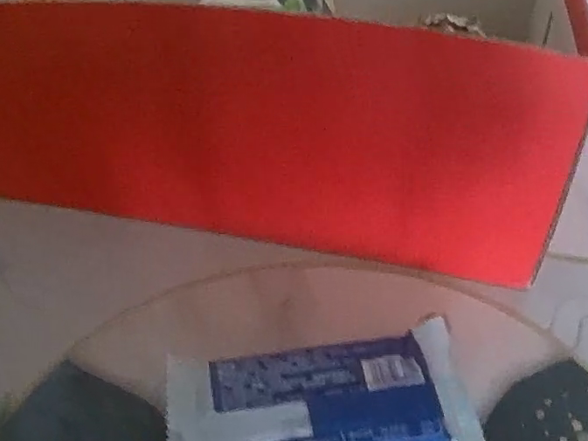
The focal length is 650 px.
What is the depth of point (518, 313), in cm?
25.0
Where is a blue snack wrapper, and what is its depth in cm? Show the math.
Location: (390, 394)
Endpoints: (168, 428), (461, 383)
Span in the image = √((461 - 168)² + (428 - 383)²) = 296 px
Real span ≈ 9.7 cm
Depth = focal length × real span / span in the image = 650 × 9.7 / 296 = 21.3 cm
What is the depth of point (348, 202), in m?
0.238
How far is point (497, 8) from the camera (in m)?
0.352
